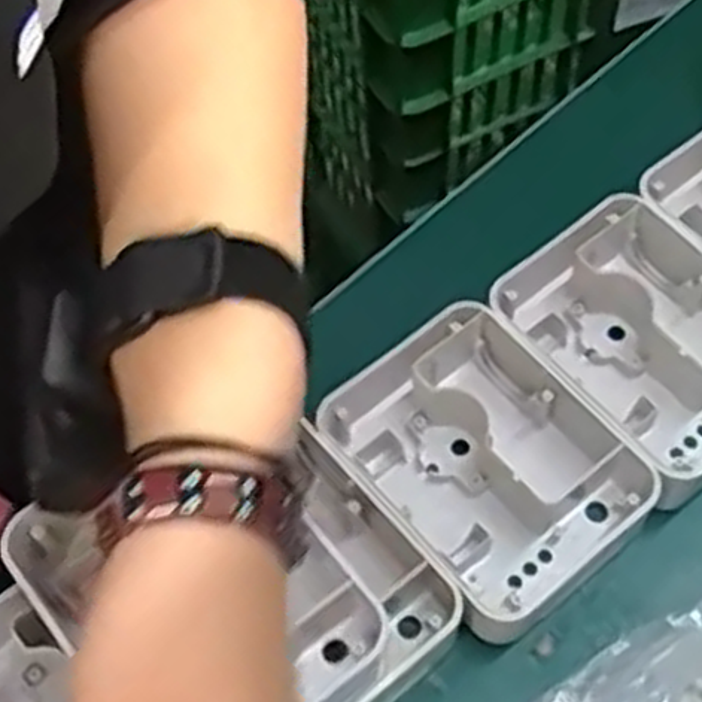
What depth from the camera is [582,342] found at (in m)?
0.527

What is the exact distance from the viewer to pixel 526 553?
0.481 meters

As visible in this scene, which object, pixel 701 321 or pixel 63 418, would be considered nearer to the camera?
pixel 63 418

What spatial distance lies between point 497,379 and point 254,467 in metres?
0.265

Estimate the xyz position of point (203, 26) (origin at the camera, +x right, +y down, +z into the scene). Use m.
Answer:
(-0.042, -0.092, 0.319)

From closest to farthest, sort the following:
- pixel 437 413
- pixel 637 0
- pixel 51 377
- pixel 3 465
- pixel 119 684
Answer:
pixel 119 684, pixel 51 377, pixel 3 465, pixel 437 413, pixel 637 0

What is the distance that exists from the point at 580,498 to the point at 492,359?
0.251 feet

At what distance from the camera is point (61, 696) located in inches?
18.13

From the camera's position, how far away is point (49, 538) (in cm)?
43.0

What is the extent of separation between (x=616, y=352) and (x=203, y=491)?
0.317 metres

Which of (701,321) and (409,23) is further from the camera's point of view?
(409,23)

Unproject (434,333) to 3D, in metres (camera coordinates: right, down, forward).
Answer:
(0.038, -0.008, 0.509)

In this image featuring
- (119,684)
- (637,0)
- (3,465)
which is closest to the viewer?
(119,684)

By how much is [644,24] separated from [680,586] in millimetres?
454

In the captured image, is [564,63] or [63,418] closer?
[63,418]

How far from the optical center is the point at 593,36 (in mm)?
759

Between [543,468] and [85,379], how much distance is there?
0.839 feet

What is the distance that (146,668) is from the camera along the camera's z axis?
25.5cm

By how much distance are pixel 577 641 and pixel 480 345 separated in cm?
14.2

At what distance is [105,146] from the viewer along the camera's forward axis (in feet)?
1.094

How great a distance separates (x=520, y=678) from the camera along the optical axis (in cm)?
46.0

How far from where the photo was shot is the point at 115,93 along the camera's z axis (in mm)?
328

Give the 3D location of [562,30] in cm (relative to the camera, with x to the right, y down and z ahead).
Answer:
(14.2, -21.4, 74.2)
